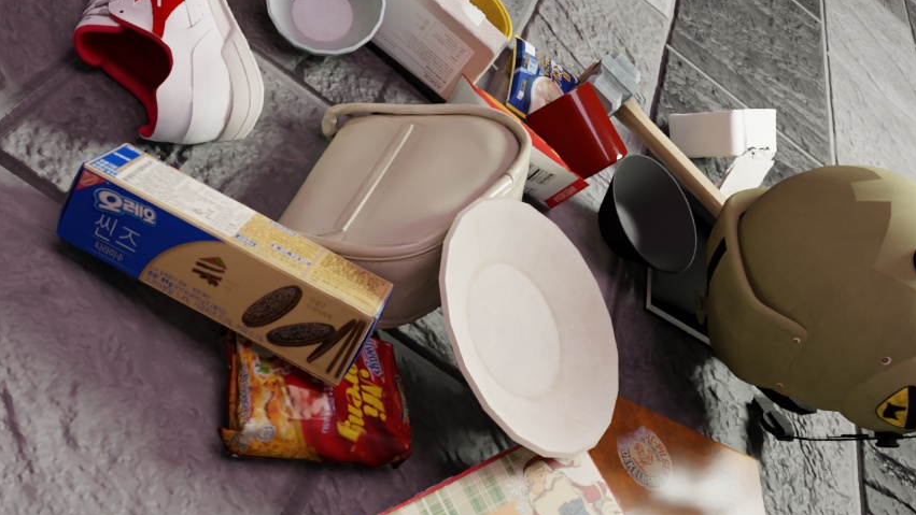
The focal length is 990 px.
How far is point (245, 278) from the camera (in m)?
0.607
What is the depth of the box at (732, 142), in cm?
116.4
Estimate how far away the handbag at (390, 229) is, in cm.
77.3
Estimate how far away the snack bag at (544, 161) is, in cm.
89.7
